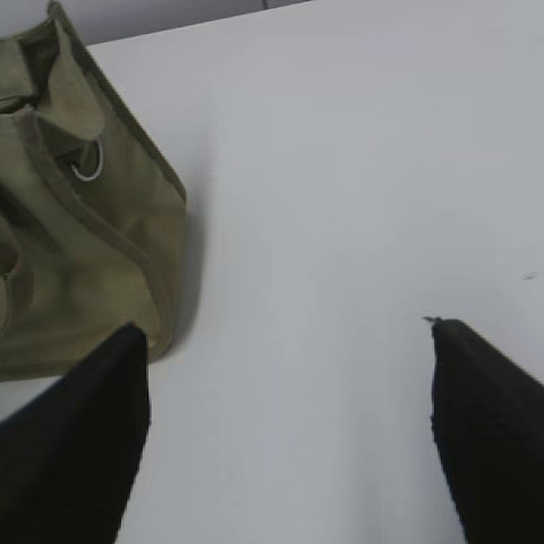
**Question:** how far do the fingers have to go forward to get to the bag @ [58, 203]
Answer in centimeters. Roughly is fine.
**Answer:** 19 cm from the fingertips.

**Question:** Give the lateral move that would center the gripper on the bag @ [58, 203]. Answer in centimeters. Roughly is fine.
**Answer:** 12 cm left to line up with the bag @ [58, 203].

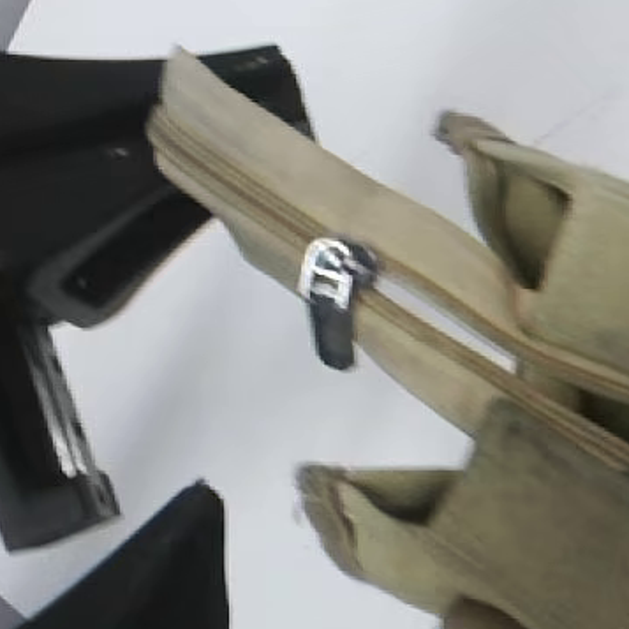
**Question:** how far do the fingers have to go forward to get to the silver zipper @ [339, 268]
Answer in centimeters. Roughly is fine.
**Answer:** 6 cm from the fingertips.

